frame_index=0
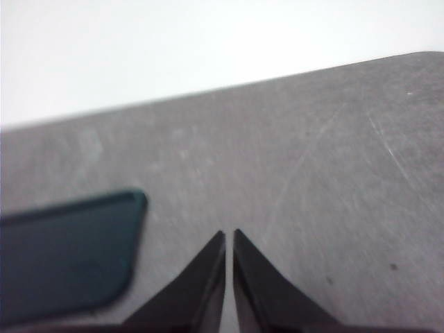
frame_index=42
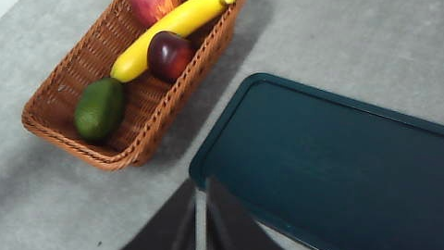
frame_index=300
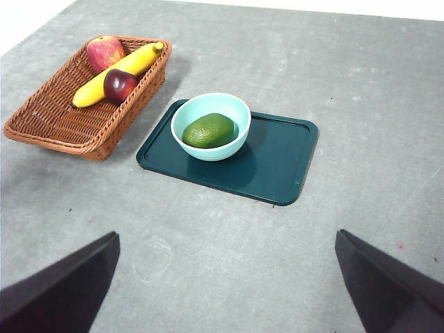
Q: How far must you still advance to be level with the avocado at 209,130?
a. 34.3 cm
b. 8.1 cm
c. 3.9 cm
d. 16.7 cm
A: a.
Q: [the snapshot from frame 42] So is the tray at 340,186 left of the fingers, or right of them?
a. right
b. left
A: a.
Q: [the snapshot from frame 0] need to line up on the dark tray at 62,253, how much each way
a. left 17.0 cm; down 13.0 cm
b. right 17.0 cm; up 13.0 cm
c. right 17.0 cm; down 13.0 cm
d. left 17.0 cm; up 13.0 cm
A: a.
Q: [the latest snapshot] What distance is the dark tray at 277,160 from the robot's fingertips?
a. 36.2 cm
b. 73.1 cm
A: a.
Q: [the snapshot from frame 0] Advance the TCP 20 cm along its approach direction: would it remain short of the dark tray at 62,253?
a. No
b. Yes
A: a.
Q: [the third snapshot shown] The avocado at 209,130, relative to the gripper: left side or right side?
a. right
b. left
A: b.
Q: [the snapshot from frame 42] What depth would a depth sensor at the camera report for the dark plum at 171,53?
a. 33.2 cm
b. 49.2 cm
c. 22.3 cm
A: b.
